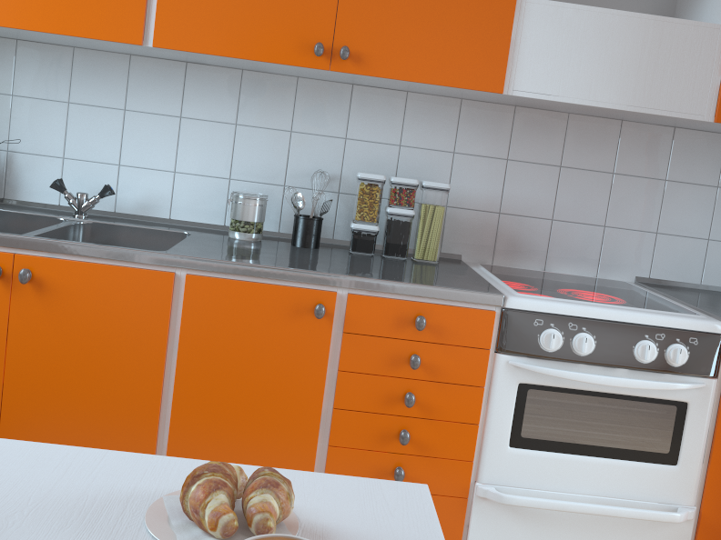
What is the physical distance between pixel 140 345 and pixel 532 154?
1.46m

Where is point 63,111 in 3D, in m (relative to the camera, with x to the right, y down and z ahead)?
(-0.99, -0.53, 2.67)

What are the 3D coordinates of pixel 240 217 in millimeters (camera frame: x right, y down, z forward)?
(-378, -166, 2541)

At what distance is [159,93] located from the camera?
2.68m

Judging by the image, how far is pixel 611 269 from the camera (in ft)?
9.32

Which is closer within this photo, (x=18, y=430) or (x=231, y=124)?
(x=18, y=430)

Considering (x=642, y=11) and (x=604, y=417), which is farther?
(x=642, y=11)

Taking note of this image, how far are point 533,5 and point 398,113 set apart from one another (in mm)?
587

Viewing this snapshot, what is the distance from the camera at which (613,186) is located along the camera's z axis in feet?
9.17

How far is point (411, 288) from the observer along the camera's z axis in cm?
213

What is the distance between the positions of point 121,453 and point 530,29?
1817 millimetres

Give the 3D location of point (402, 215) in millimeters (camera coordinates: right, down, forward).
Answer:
(135, -176, 2562)

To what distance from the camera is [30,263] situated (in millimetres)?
2076

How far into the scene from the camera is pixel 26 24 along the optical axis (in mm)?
2280

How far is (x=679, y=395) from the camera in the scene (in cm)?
221

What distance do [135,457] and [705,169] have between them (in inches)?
93.8

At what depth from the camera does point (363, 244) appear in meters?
2.57

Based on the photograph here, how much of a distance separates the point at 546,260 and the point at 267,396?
1179mm

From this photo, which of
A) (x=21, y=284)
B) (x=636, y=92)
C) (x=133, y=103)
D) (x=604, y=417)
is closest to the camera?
(x=21, y=284)

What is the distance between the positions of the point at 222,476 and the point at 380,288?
1278 millimetres

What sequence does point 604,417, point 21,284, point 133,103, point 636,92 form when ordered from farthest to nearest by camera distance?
1. point 133,103
2. point 636,92
3. point 604,417
4. point 21,284

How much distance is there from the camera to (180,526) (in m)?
0.86

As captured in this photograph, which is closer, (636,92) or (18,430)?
(18,430)
